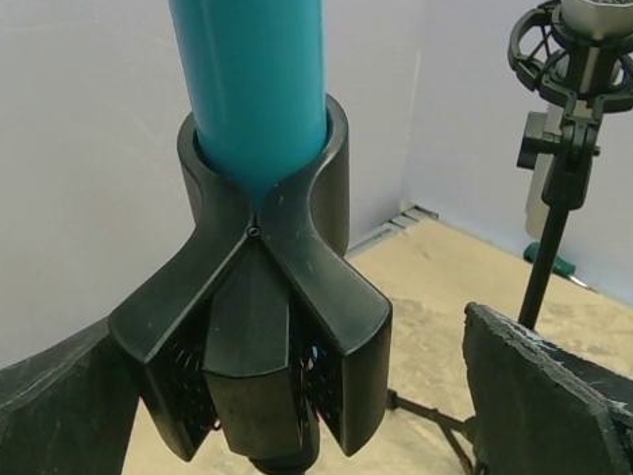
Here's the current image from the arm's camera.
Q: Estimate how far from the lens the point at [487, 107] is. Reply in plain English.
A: 71.6 centimetres from the camera.
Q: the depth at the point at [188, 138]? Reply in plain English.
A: About 14.3 centimetres from the camera.
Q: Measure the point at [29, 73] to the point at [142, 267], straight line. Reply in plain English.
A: I get 21.1 centimetres.
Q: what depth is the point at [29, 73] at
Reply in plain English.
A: Its depth is about 42.8 centimetres.
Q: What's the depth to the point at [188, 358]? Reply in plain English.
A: The point at [188, 358] sits about 10.9 centimetres away.
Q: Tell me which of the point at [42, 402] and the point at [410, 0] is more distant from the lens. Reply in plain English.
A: Probably the point at [410, 0].
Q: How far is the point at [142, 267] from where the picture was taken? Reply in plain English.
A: Estimated at 57.0 centimetres.
